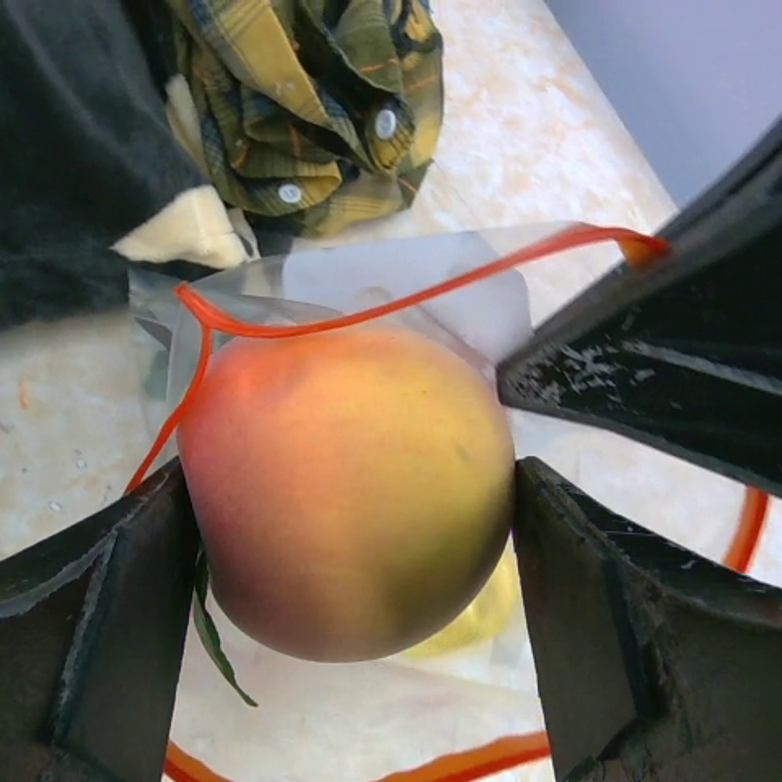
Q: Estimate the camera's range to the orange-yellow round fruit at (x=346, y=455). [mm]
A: 111mm
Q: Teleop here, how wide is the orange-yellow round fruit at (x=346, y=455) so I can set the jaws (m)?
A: 0.062m
